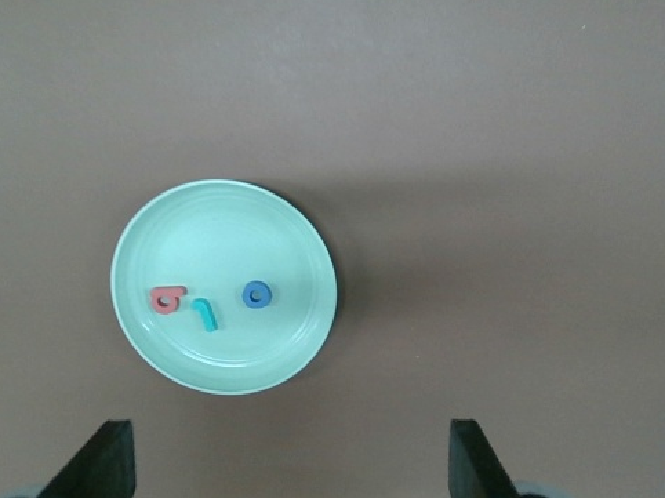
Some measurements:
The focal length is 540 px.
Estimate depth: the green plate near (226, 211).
47.2 cm
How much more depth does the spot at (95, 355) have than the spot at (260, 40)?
7.6 cm
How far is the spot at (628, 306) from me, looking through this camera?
48.9 cm
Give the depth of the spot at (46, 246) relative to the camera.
48.8 cm
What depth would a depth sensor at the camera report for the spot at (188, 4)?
43.2 cm
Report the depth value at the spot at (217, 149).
46.3 cm
